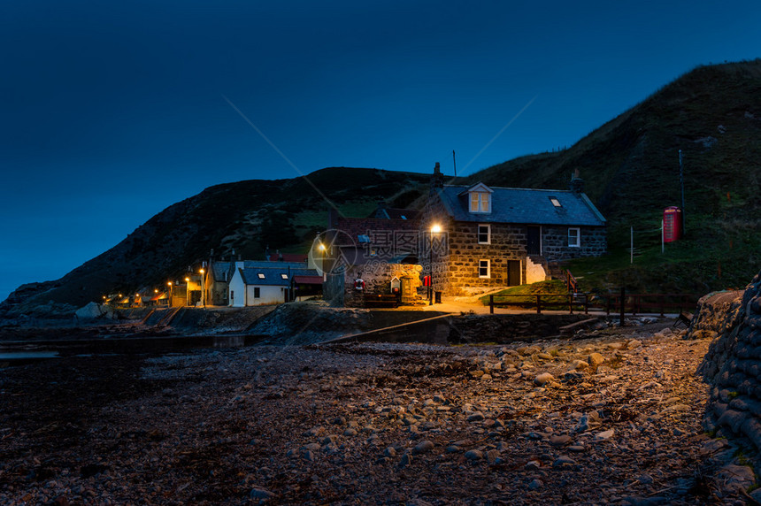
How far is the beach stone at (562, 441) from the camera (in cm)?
715.2
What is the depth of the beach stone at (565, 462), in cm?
634.0
